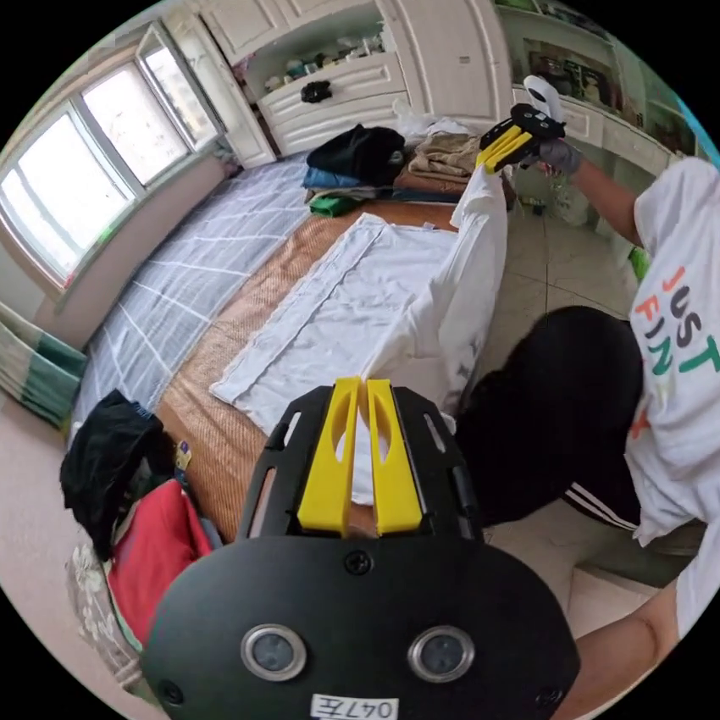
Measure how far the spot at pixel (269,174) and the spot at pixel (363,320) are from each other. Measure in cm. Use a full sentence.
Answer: The segment joining the spot at pixel (269,174) and the spot at pixel (363,320) has a length of 303.4 cm.
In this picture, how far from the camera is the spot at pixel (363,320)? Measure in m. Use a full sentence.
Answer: The spot at pixel (363,320) lies at roughly 0.907 m from the camera.
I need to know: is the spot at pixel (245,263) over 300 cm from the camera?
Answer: No.
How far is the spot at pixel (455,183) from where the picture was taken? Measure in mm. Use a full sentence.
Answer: Measured from the camera, the spot at pixel (455,183) is 1042 mm away.
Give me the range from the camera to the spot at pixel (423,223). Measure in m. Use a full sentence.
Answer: The range from the camera to the spot at pixel (423,223) is 1.153 m.
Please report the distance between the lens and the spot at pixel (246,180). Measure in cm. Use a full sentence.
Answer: The distance between the lens and the spot at pixel (246,180) is 268.9 cm.
